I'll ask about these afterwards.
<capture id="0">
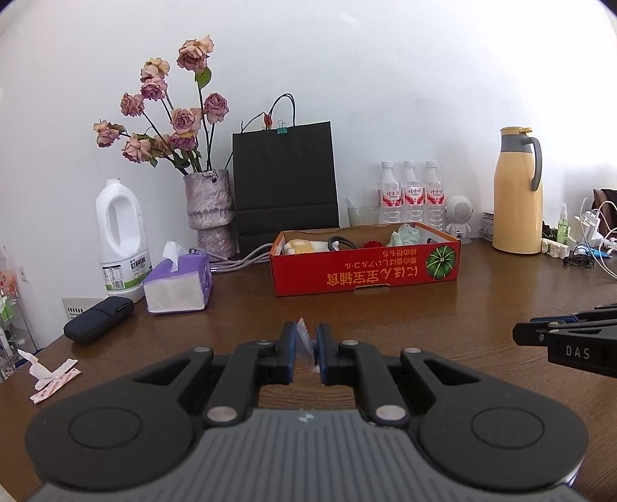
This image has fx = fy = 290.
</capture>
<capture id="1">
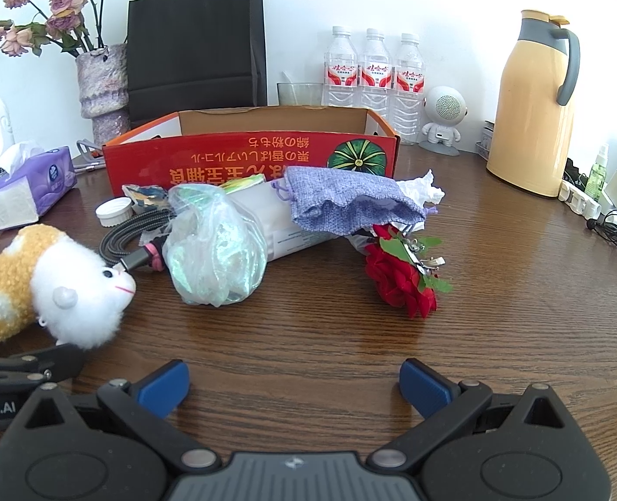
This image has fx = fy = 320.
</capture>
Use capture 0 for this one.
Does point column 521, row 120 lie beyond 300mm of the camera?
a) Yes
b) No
a
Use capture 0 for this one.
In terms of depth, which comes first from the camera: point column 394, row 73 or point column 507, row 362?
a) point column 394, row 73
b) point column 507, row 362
b
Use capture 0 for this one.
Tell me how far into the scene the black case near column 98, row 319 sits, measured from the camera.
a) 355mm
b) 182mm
a
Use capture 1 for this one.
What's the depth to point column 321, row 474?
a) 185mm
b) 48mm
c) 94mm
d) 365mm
b
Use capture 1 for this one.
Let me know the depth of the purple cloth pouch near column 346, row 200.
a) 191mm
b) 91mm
a
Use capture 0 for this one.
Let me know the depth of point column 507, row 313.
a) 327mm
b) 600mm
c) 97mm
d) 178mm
a
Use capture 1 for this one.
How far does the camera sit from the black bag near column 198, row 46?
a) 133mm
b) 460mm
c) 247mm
b
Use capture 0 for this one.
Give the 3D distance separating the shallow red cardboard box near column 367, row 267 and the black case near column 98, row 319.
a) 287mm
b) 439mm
b
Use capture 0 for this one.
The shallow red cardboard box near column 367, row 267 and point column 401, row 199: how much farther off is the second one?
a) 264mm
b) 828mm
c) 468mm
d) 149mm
a
